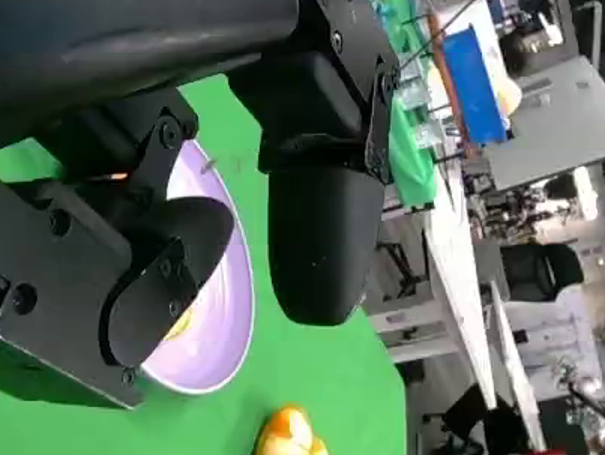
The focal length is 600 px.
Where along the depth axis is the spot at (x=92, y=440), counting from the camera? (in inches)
12 in

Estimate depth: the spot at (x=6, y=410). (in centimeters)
27 cm

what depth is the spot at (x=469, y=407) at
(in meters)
3.14 m

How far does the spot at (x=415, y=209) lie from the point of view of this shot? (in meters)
1.21 m

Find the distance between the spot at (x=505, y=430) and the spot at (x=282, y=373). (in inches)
110 in

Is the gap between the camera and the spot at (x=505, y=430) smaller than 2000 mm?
no

